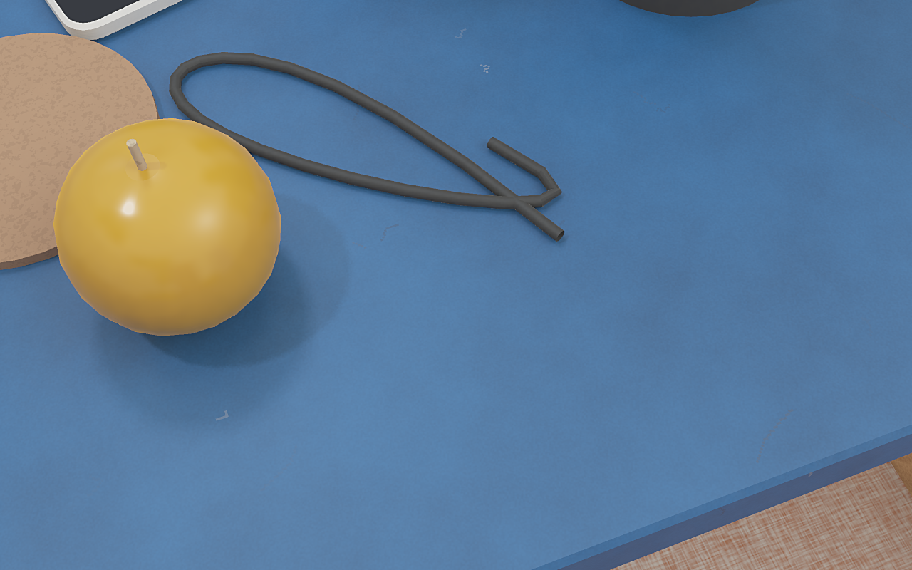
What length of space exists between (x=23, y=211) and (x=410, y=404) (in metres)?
0.14

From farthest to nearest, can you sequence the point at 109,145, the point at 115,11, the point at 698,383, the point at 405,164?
the point at 115,11 > the point at 405,164 > the point at 698,383 > the point at 109,145

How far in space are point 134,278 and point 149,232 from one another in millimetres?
13

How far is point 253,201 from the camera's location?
27.1 centimetres

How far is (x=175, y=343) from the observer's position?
0.30m

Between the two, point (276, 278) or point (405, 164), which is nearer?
point (276, 278)

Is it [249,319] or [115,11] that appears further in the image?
[115,11]

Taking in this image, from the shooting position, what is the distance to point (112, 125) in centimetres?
33.6

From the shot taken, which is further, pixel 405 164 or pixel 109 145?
pixel 405 164

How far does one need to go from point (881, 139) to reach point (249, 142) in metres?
0.21

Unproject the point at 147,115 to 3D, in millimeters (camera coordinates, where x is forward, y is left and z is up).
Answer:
(338, 105, 58)

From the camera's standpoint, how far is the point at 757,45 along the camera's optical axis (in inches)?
14.03

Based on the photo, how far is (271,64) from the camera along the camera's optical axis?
350mm

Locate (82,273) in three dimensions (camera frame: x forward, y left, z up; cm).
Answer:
(26.3, 9.9, 0.3)

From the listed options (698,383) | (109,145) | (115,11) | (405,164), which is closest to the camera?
(109,145)

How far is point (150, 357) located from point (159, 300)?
0.04 metres

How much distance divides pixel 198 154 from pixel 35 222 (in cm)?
8.4

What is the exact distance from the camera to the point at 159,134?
268mm

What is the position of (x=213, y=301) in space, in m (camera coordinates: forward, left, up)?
(0.269, 0.066, -0.004)

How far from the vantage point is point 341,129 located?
339 mm

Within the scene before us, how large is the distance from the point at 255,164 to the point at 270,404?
6.9 centimetres

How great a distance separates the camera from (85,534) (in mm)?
269

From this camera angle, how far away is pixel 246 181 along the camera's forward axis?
0.27 meters
